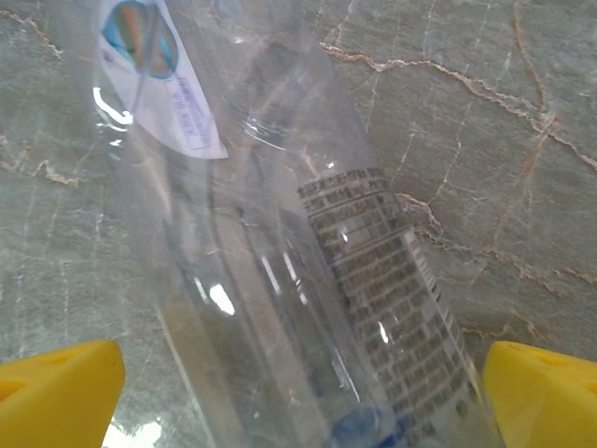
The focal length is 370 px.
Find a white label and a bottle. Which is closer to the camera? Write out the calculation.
White label: pixel (156, 84), depth: about 11.9 cm
Bottle: pixel (313, 333), depth: about 9.9 cm
Comparison: 9.9 < 11.9
Closer: bottle
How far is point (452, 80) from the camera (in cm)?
10.7
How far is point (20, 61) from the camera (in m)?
0.127
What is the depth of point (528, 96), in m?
0.104
